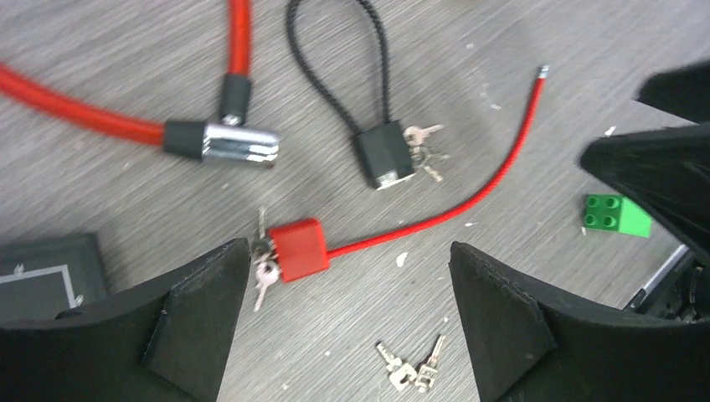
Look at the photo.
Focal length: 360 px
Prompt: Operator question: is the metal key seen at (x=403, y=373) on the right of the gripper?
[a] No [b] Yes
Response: b

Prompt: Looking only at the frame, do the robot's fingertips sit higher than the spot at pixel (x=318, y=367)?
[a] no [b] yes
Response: b

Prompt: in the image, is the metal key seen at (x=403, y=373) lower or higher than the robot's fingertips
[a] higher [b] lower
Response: b

